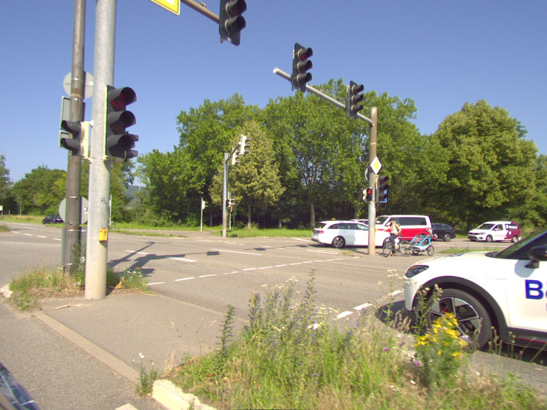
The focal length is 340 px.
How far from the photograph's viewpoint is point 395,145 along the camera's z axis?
126ft

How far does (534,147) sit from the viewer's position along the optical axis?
36153 mm

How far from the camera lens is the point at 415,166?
1515 inches

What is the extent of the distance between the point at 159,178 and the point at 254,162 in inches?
753

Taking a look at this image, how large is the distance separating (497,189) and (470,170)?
3777mm

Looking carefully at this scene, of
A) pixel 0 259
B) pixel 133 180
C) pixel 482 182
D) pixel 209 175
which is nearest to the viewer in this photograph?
pixel 0 259

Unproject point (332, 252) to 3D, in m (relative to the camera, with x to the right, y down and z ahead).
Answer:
(2.88, 2.27, 16.77)

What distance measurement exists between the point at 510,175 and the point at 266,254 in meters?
32.6

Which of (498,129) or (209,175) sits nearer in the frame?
(498,129)

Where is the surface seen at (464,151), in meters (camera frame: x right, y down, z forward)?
(20.15, -5.48, 36.14)

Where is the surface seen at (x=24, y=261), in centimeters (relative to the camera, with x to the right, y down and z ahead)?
(-768, 170, 1045)

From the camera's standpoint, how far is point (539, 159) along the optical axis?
38046 millimetres

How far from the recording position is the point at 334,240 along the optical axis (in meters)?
18.3

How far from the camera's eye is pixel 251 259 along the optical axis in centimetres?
1262

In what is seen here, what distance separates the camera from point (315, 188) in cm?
4292

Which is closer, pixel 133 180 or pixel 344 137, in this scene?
pixel 344 137

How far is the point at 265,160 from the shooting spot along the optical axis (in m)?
30.0

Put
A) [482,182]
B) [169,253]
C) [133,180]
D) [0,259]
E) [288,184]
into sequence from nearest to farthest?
[0,259] → [169,253] → [482,182] → [288,184] → [133,180]

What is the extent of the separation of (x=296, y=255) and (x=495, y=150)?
3203 centimetres

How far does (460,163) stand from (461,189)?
3461 mm

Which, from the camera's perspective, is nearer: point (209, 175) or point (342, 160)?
point (342, 160)

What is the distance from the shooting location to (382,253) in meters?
14.9

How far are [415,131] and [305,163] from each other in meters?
16.5
